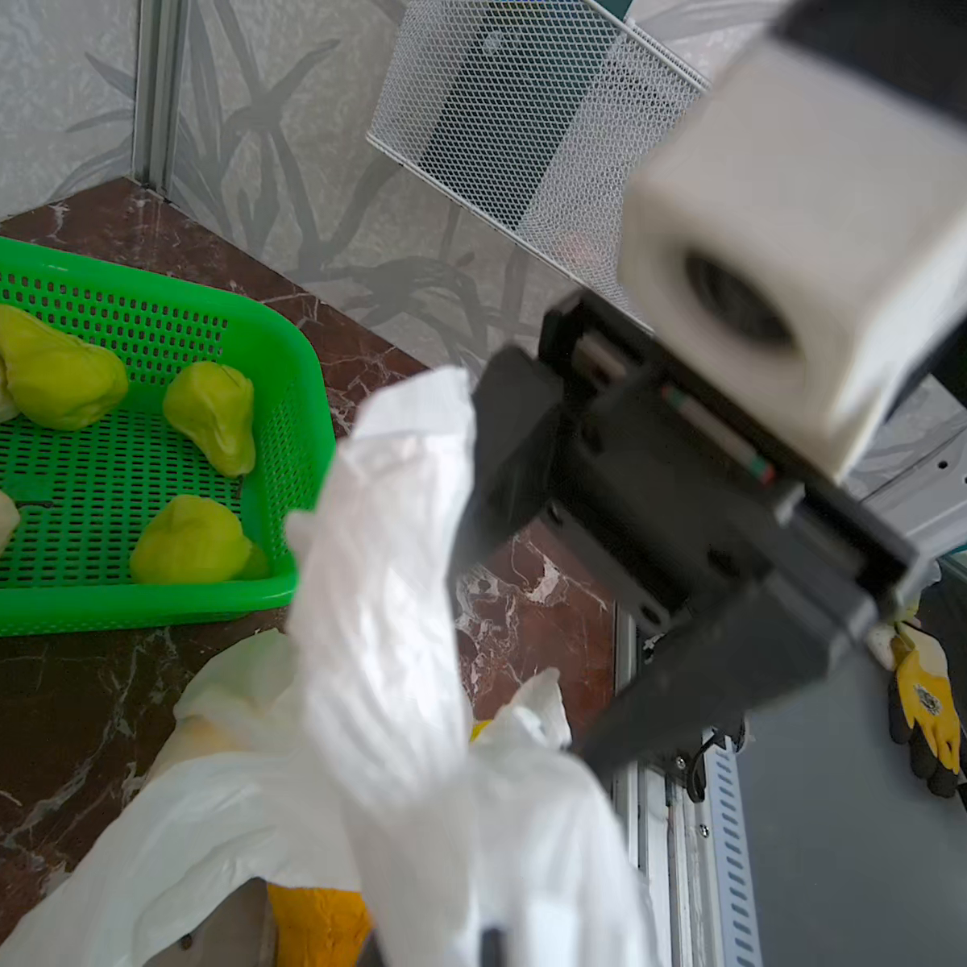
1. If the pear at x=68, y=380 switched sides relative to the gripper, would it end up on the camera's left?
No.
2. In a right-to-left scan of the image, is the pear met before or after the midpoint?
After.
